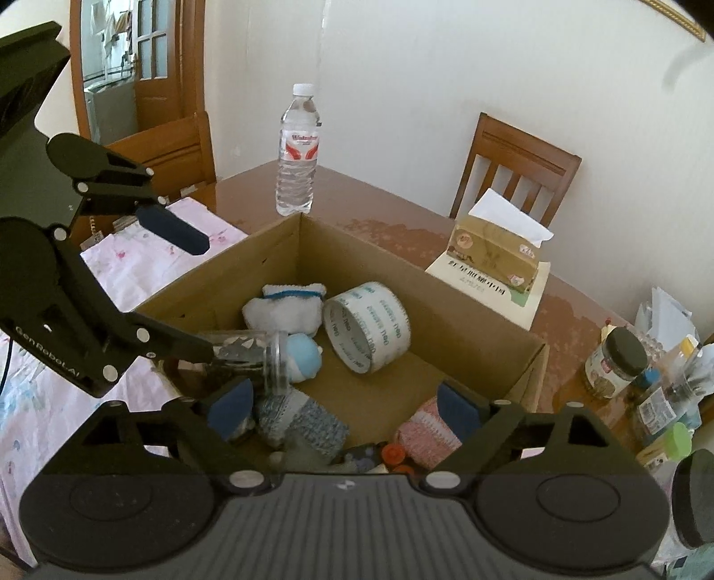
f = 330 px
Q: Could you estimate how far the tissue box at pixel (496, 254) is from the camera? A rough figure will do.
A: 424 mm
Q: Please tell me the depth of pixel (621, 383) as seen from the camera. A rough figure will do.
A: 303 mm
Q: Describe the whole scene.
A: An open cardboard box holding a roll of tape, a clear container, and some fabric items sits on a brown table, with black robot grippers in front and at the left. A water bottle stands behind the box, while a tissue box and several jars and bottles are to the right. Wooden chairs and a pale wall are in the background, with a doorway at the upper left.
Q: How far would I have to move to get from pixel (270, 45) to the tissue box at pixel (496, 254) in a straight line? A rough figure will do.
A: 1582 mm
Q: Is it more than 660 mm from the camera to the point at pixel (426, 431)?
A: No
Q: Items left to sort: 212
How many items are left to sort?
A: There are 212 items left to sort.
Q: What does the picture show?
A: A black gripper reaches over an open cardboard box of assorted items on a brown table, with another robot arm or gripper at the left.
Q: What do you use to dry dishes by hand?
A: A dish towel.
